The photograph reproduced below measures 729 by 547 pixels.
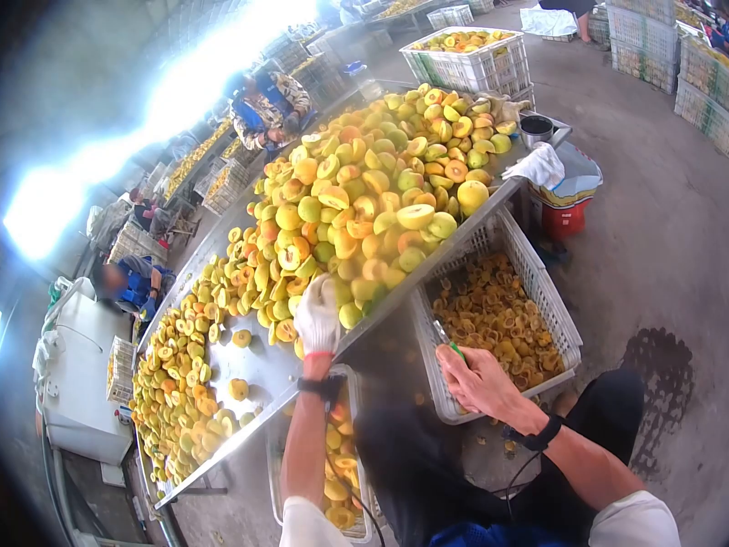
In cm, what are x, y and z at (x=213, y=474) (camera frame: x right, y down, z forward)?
(-95.9, 119.8, 118.2)

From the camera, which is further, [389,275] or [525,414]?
[389,275]

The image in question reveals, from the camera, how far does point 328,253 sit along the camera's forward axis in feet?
2.340

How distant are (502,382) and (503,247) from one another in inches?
28.13

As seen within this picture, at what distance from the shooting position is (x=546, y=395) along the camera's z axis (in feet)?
2.122

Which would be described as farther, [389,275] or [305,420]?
[389,275]

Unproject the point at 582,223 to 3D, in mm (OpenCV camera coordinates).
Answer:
(785, -188, 778)

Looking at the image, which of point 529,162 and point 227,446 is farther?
point 227,446

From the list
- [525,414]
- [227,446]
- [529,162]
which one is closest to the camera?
[525,414]

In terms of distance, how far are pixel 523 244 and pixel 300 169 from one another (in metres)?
0.629

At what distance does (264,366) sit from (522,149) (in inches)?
37.61

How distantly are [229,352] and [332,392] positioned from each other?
0.403 m

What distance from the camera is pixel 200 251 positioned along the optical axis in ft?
4.473

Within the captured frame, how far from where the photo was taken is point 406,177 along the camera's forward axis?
640mm

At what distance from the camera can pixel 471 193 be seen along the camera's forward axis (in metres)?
0.563

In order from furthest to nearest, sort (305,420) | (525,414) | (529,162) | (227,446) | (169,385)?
(169,385), (227,446), (529,162), (305,420), (525,414)

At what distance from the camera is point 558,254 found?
0.837m

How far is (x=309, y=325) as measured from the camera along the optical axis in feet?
1.535

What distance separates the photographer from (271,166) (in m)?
1.225

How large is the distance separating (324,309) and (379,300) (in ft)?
0.451

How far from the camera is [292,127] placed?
1334 mm

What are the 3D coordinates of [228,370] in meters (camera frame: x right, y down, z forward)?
(-0.465, 0.321, 0.826)

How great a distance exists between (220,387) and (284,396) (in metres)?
0.400
